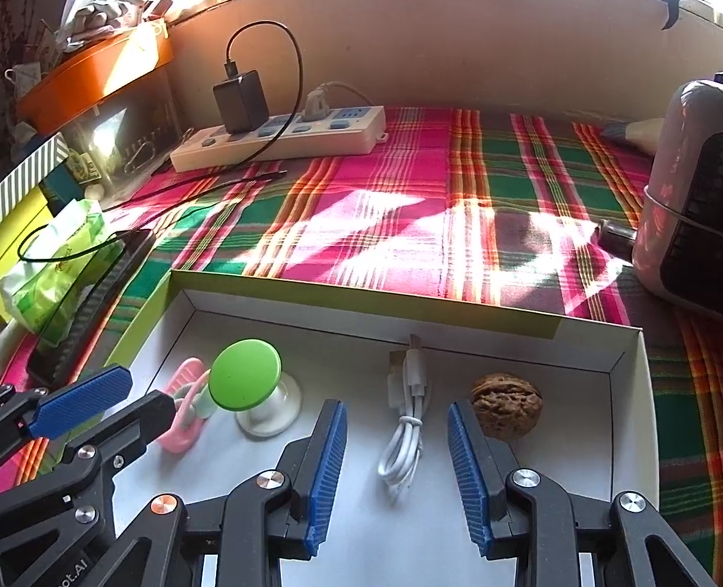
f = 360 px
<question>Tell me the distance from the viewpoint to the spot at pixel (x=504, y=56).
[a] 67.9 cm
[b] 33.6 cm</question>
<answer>[b]</answer>
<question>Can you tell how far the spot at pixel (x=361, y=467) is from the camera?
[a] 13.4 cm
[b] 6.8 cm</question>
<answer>[a]</answer>
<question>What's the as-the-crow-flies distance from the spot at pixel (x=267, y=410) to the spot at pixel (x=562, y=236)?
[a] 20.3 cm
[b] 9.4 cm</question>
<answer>[a]</answer>
